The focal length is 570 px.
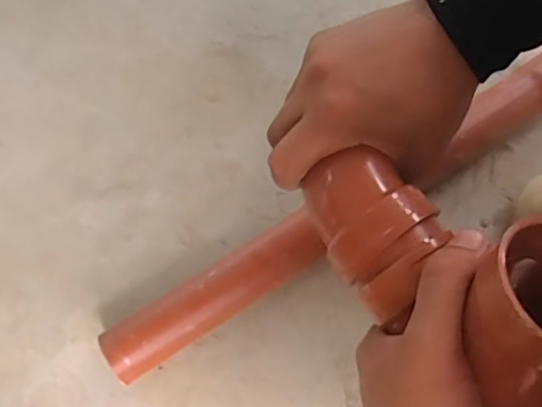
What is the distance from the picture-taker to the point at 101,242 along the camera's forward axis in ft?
2.11

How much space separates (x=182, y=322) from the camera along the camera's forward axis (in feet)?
1.85

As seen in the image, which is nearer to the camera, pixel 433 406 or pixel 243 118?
pixel 433 406

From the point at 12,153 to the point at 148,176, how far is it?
0.17 m

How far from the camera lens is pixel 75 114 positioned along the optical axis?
69.2 cm

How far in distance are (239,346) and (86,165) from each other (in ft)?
0.92

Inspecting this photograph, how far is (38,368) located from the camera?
23.41 inches

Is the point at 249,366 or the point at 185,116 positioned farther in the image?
the point at 185,116

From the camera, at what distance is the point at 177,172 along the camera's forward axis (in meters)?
0.67

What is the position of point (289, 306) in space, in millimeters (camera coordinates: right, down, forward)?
(21, 112, 622)

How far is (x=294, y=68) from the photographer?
2.367 ft

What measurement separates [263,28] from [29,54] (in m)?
0.30

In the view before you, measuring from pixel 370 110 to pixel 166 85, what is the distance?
0.47 meters

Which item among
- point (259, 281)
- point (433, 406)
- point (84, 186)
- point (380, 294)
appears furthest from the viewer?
point (84, 186)

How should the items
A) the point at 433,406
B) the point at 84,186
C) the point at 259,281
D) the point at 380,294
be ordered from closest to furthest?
the point at 433,406 < the point at 380,294 < the point at 259,281 < the point at 84,186

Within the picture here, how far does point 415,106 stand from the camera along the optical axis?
29.9 cm

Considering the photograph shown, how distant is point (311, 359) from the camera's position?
0.60m

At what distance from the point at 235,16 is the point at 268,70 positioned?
9.6 centimetres

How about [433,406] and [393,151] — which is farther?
[393,151]

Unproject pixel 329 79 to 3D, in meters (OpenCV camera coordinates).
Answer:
(0.030, -0.065, 0.296)

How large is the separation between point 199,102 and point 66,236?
229 millimetres

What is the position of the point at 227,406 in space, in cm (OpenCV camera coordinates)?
(-4.5, 20.8, 58.4)

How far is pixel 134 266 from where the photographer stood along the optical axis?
634 millimetres
